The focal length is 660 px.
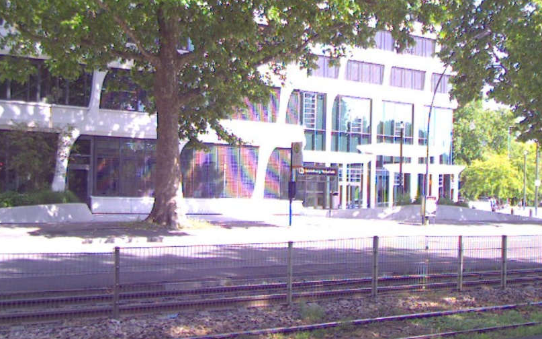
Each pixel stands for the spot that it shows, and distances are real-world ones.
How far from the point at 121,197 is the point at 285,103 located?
463 inches

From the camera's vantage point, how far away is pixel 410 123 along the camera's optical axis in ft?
236

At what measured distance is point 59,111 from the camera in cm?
3353

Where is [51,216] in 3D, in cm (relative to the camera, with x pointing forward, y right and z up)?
(2586, -872, -177)

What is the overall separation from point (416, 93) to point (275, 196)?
36.6 metres

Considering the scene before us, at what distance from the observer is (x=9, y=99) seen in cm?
3227

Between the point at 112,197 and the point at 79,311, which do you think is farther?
the point at 112,197

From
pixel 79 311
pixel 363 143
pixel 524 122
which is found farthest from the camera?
pixel 363 143

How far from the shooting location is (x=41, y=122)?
32930mm

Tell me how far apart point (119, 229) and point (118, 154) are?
1415 cm

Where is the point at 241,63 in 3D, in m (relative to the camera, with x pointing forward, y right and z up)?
(23.58, -1.07, 3.60)

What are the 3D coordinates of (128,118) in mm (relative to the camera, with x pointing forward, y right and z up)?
(35410, -7659, 2634)

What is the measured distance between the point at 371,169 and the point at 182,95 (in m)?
46.1

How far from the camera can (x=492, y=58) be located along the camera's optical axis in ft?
122

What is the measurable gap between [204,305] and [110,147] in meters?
27.1

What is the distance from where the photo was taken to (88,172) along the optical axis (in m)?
34.5

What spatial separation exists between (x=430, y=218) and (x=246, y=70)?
11332 millimetres

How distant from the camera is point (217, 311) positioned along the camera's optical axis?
8094 millimetres

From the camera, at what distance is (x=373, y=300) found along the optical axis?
9.10 meters

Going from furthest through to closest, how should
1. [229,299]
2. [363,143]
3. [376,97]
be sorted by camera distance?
[376,97] → [363,143] → [229,299]

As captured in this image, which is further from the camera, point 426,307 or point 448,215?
point 448,215

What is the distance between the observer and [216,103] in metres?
26.5

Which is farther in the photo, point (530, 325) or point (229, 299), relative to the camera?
point (229, 299)
